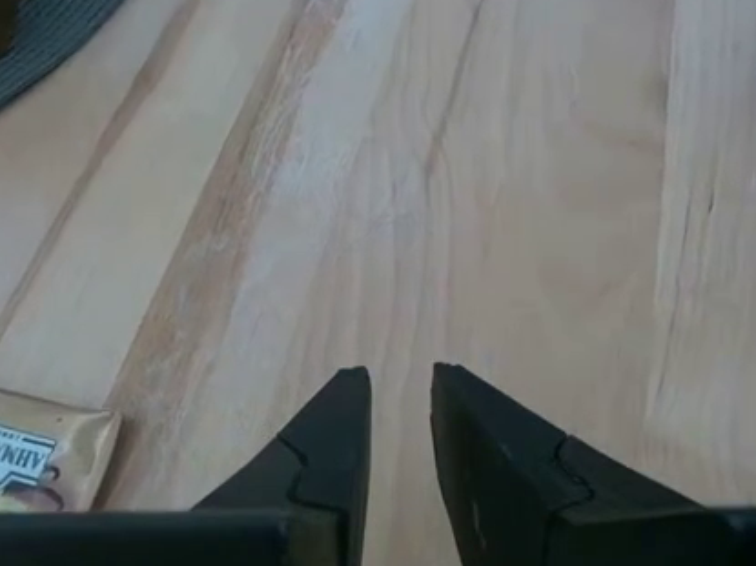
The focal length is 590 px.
Q1. What is the up/down distance the TCP must travel in the tool frame to align with the orange-yellow sachet near column 8, row 463 in cm? Number only. Positive means down.
A1. 4.8

Q2. How far to go forward till I'm level with the orange-yellow sachet near column 8, row 463 in cm? Number only.
A2. 3.7

Q3. hmm, the orange-yellow sachet near column 8, row 463... left of my hand or right?
A3. left

